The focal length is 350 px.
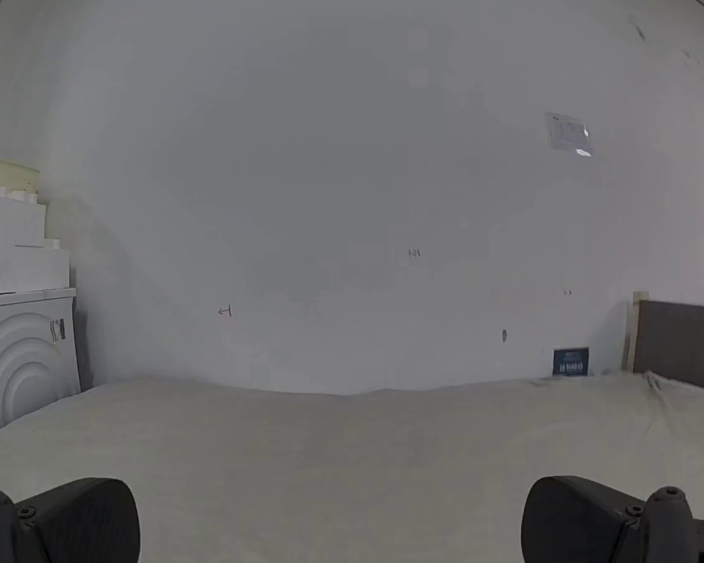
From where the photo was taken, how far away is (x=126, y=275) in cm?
113.8

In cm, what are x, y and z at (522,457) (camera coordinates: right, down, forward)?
(35.4, 34.9, 60.2)

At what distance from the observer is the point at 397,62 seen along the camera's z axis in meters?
1.151

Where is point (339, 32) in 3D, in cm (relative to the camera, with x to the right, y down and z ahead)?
(-3.3, -96.5, 114.4)

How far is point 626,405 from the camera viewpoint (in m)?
0.761

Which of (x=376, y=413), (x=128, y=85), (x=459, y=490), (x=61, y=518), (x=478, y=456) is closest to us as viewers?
(x=61, y=518)

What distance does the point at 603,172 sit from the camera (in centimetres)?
116.8

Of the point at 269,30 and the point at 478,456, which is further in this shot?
the point at 269,30

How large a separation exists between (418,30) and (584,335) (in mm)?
1342

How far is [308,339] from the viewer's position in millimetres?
1146

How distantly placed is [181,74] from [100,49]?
0.553m

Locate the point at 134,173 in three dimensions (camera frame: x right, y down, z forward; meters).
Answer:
(-0.824, -0.429, 1.137)

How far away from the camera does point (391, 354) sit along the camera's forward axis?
1.149 meters

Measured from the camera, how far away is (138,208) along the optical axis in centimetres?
113.8

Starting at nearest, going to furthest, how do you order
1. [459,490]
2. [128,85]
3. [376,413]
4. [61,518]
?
1. [61,518]
2. [459,490]
3. [376,413]
4. [128,85]

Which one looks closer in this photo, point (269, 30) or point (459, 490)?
point (459, 490)

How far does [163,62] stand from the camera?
1.132m

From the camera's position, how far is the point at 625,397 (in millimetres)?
818

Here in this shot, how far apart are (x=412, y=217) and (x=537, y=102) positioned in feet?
2.400

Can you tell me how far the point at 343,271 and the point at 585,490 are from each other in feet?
3.595

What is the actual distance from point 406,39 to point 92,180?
1360 mm

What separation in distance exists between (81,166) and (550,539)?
168.4 centimetres
